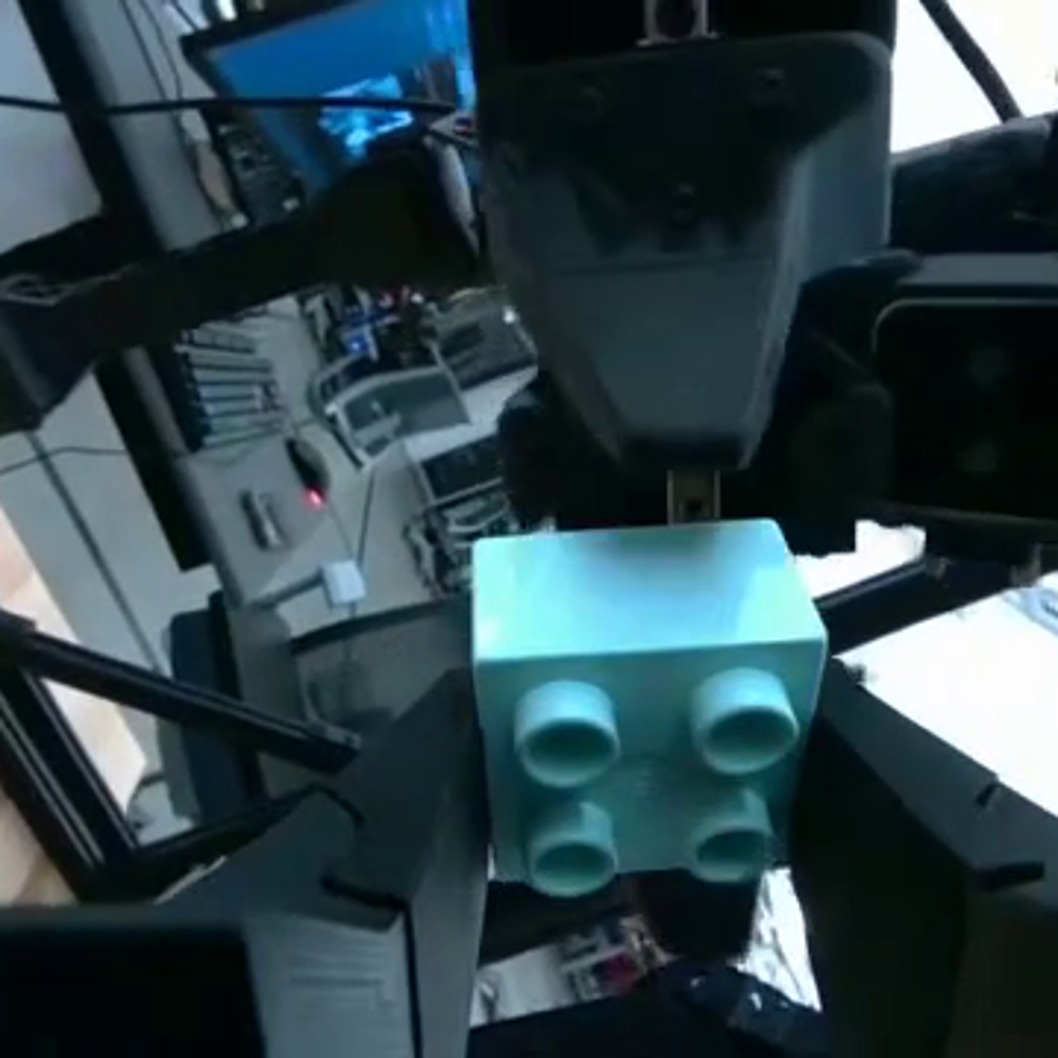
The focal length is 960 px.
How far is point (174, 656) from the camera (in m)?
1.905
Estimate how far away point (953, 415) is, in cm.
17.8
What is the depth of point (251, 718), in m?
0.631
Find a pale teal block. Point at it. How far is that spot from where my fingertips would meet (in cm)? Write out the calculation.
Where the fingertips would meet: at (622, 704), depth ≈ 11.0 cm
Pale teal block: at (645, 700), depth ≈ 8.2 cm
Ahead = object depth - fingertip depth = 8.2 - 11.0 = -2.8 cm
Right of the fingertips ≈ -0.1 cm
Down from the fingertips ≈ -0.5 cm
Straight-line distance = √(ahead² + right² + down²) = √((-2.8)² + (-0.1)² + (-0.5)²) = 2.8 cm
